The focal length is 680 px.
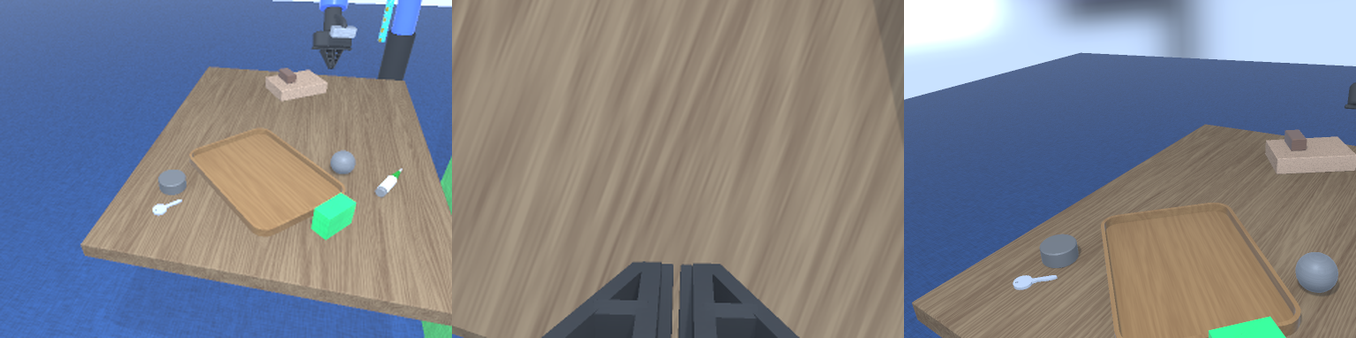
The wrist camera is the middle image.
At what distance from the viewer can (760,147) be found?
0.395 feet

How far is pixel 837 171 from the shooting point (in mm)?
122

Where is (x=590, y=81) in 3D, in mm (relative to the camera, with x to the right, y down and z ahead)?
(-15, -15, 118)

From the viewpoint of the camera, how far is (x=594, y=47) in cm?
11.8

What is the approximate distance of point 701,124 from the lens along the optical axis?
0.120 metres

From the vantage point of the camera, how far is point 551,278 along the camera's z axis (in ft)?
0.387

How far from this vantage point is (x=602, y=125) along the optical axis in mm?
118

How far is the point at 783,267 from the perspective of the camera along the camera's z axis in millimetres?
121

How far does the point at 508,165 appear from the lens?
11.7cm

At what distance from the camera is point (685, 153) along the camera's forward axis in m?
0.119
